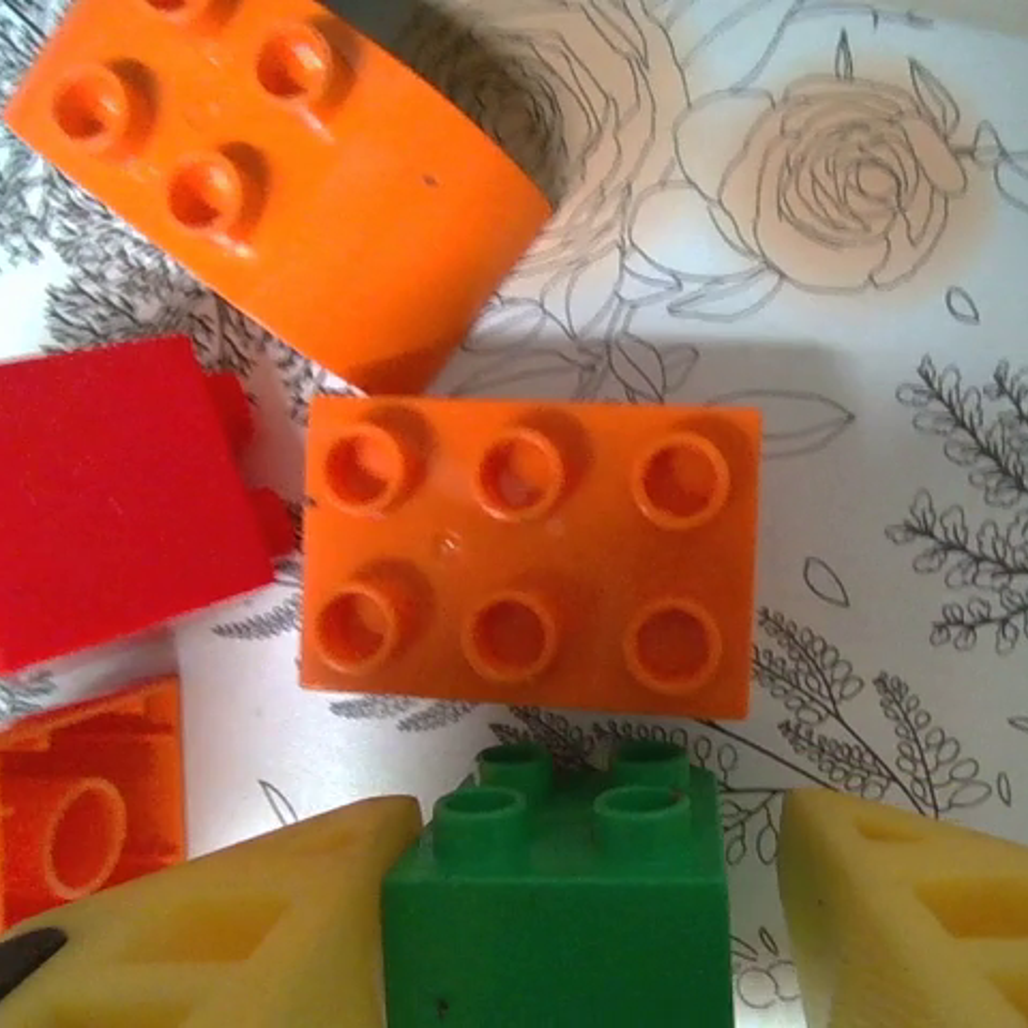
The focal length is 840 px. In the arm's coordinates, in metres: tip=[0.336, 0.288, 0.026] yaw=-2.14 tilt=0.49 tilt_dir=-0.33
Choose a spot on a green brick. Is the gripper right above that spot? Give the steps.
Green brick: pixel (555, 921)
Going straight down, the gripper lands at: (603, 831)
Error right in the picture ~ -0.001 m
Error up in the picture ~ -0.001 m
Picture right, in the arm's axes = (cos(yaw), sin(yaw)) = (cos(-2.14), sin(-2.14)) = (-0.539, -0.842)
Picture up, in the arm's axes = (-sin(yaw), cos(yaw)) = (0.842, -0.539)
Move = error right * picture right + error up * picture up = -0.001 * (-0.539, -0.842) + (-0.001) * (0.842, -0.539) = (0.000, 0.001) m
Target = tip + move = (0.336, 0.288) + (0.000, 0.001) = (0.336, 0.289) m
Length of the move = sqrt(0.000**2 + 0.001**2) = 0.001 m
Lined up (within 0.02 m)? 0.001 < 0.02, so yes
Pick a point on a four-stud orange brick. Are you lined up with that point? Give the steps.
Four-stud orange brick: pixel (266, 172)
Going straight down, the gripper lands at: (603, 831)
Error right in the picture ~ -0.033 m
Error up in the picture ~ 0.072 m
Picture right, in the arm's axes = (cos(yaw), sin(yaw)) = (cos(-2.14), sin(-2.14)) = (-0.539, -0.842)
Picture up, in the arm's axes = (-sin(yaw), cos(yaw)) = (0.842, -0.539)
Move = error right * picture right + error up * picture up = -0.033 * (-0.539, -0.842) + 0.072 * (0.842, -0.539) = (0.078, -0.011) m
Target = tip + move = (0.336, 0.288) + (0.078, -0.011) = (0.414, 0.277) m
Length of the move = sqrt(0.078**2 + (-0.011)**2) = 0.079 m
Lined up (within 0.02 m)? 0.079 >= 0.02, so no
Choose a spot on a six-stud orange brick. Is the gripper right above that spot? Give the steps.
Six-stud orange brick: pixel (527, 568)
Going straight down, the gripper lands at: (603, 831)
Error right in the picture ~ -0.006 m
Error up in the picture ~ 0.030 m
Picture right, in the arm's axes = (cos(yaw), sin(yaw)) = (cos(-2.14), sin(-2.14)) = (-0.539, -0.842)
Picture up, in the arm's axes = (-sin(yaw), cos(yaw)) = (0.842, -0.539)
Move = error right * picture right + error up * picture up = -0.006 * (-0.539, -0.842) + 0.030 * (0.842, -0.539) = (0.028, -0.011) m
Target = tip + move = (0.336, 0.288) + (0.028, -0.011) = (0.364, 0.277) m
Length of the move = sqrt(0.028**2 + (-0.011)**2) = 0.030 m
Lined up (within 0.02 m)? 0.030 >= 0.02, so no
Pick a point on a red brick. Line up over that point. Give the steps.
Red brick: pixel (84, 493)
Going straight down, the gripper lands at: (603, 831)
Error right in the picture ~ -0.054 m
Error up in the picture ~ 0.038 m
Picture right, in the arm's axes = (cos(yaw), sin(yaw)) = (cos(-2.14), sin(-2.14)) = (-0.539, -0.842)
Picture up, in the arm's axes = (-sin(yaw), cos(yaw)) = (0.842, -0.539)
Move = error right * picture right + error up * picture up = -0.054 * (-0.539, -0.842) + 0.038 * (0.842, -0.539) = (0.061, 0.025) m
Target = tip + move = (0.336, 0.288) + (0.061, 0.025) = (0.397, 0.313) m
Length of the move = sqrt(0.061**2 + 0.025**2) = 0.066 m
Lined up already (within 0.02 m)? 0.066 >= 0.02, so no
